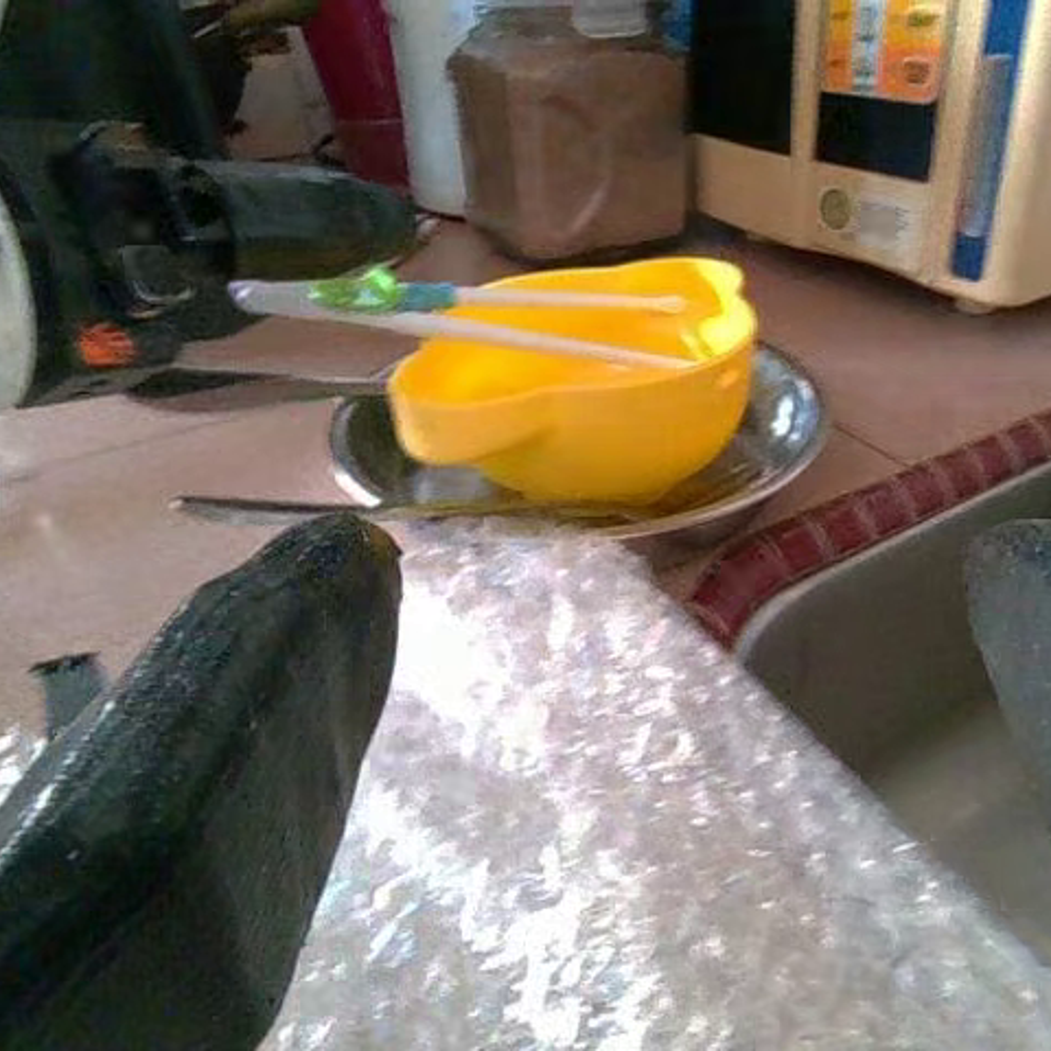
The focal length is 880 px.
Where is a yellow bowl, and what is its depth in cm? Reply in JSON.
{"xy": [555, 428], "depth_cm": 24.2}
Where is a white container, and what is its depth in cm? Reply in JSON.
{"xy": [423, 119], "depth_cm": 57.4}
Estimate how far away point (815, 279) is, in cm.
47.4
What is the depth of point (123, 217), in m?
0.20
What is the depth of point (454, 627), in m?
0.20
